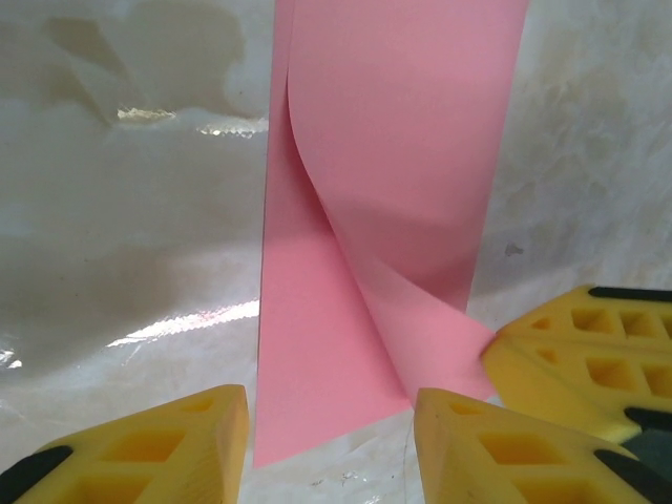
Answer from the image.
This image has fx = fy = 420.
* **the thin pink-red paper sheet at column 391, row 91 distance from lens:** 0.126 m
* **wrist cam up-down from the gripper axis to the thin pink-red paper sheet:** 0.062 m up
* **the thin pink-red paper sheet side-to-side offset relative to the gripper:** 0.018 m to the right
